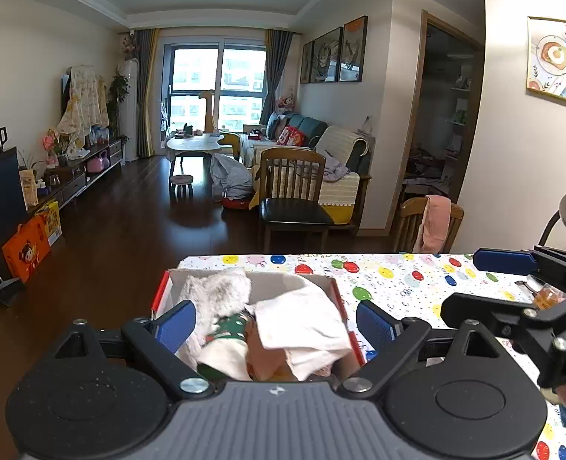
Query: Given the surface at column 359, row 358 and the surface at column 142, row 166, return the one farther from the camera.
Result: the surface at column 142, row 166
Query: Given the surface at column 216, row 20 and the surface at column 140, row 279, return the one farther from the camera.
Result: the surface at column 216, row 20
Query: Given the surface at column 241, row 201 and the surface at column 481, row 295, return the one farther from the camera.
Result: the surface at column 241, row 201
Query: Looking at this photo, what's the depth of the surface at column 251, row 29?
Result: 3.79 m
Query: What's the length of the vector from the surface at column 481, row 295 to the surface at column 216, row 20?
Result: 4.52 m
Query: Could you tell me how far apart the surface at column 359, row 358 and the surface at column 140, row 279 really are?
Result: 1.67 m
Query: How far is the surface at column 241, row 201 away from the surface at column 142, row 166?
Result: 2.24 m
